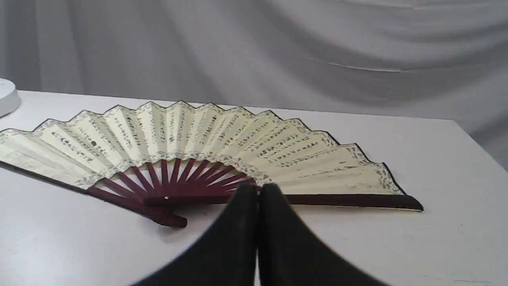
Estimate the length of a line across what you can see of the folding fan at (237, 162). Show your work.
True span ≈ 49.3 cm
Endpoints: (13, 168), (367, 159)
Span in the image = √((367 - 13)² + (168 - 159)²) = 354 px
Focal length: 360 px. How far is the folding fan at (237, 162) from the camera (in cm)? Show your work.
Distance = focal length · true span / span in the image = 360 · 49.3 / 354 = 50.1 cm
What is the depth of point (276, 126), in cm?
61.8
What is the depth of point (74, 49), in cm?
143.1
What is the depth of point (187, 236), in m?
0.39
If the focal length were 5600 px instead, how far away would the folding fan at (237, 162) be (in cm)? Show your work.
Distance = focal length · true span / span in the image = 5600 · 49.3 / 354 = 779.9 cm
